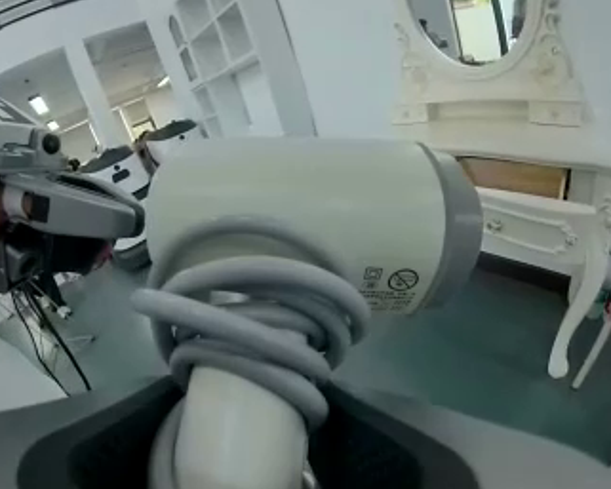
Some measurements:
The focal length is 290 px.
[request] Checking: how far is pixel column 488, row 158 from my camera right now, in metres? Roughly is fine. Number only.
[reply] 0.8
[request] Pixel column 8, row 90 — depth, in metres? Roughly is fine. Number only.
[reply] 2.3
[request] which is nearer, pixel column 223, row 351 or pixel column 149, row 356
[reply] pixel column 223, row 351
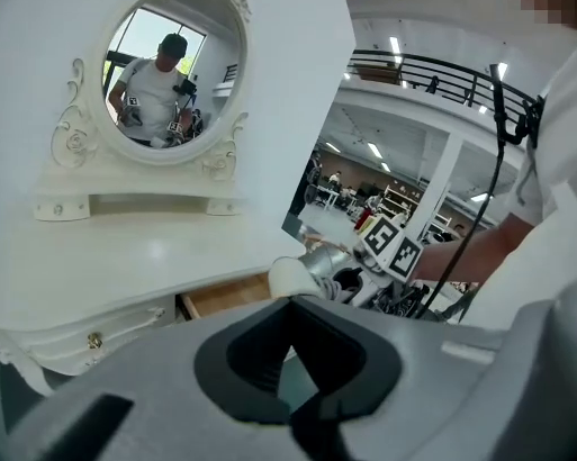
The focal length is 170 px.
[request] Checking: how far is pixel column 205, row 222 from my camera right now, in metres? Roughly is fine. Number only.
[reply] 0.6
[request] Pixel column 152, row 157 — depth, in metres? Roughly is fine. Number only.
[reply] 0.4
[request] which is nearer, pixel column 340, row 118 or pixel column 216, row 213
[reply] pixel column 216, row 213
